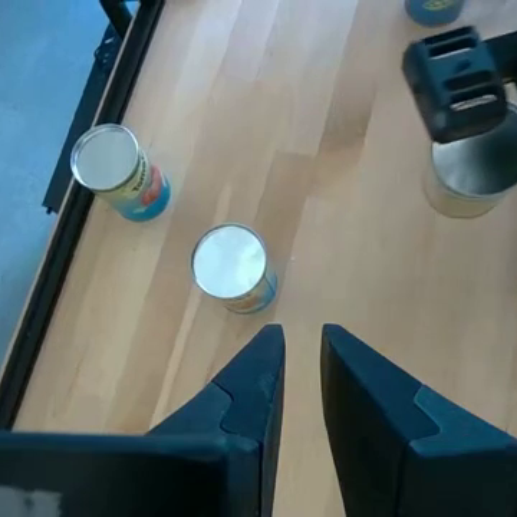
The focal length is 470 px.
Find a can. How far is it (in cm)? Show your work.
Pixel: (114, 170)
Edge pixels: (82, 135), (160, 212)
Apparent size = sqrt((160 - 82)^2 + (212 - 135)^2) = 110 px
Physical size: about 11.3 cm
Distance from the camera = focal length * physical size / apparent size = 470 * 11.3 / 110 = 48.3 cm
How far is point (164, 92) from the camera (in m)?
0.569
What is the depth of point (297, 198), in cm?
51.4
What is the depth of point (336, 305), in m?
0.482
